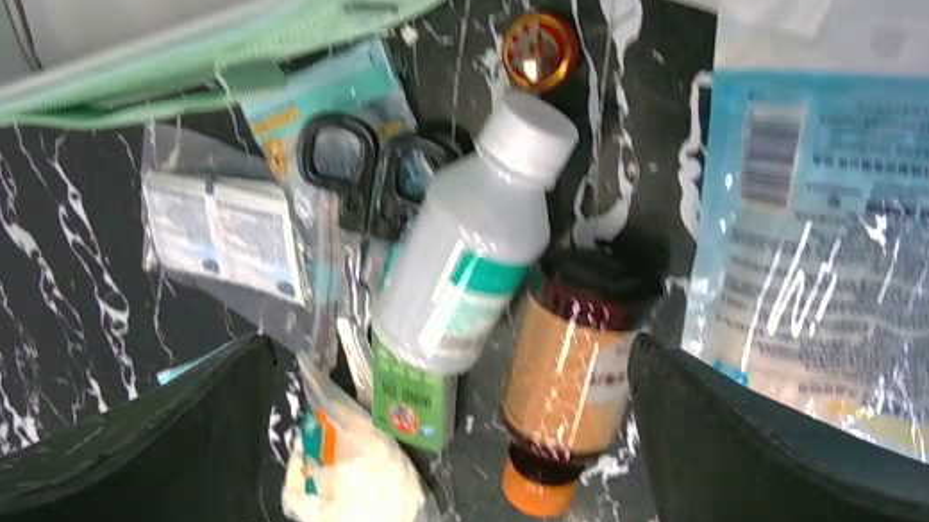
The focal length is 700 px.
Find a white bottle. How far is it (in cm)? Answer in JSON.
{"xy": [481, 229], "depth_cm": 22.8}
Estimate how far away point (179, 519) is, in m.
0.097
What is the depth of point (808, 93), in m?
0.202
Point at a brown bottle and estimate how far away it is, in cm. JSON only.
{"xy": [585, 310], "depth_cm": 22.0}
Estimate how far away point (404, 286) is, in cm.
24.9
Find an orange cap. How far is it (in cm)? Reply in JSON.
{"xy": [540, 499], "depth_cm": 26.3}
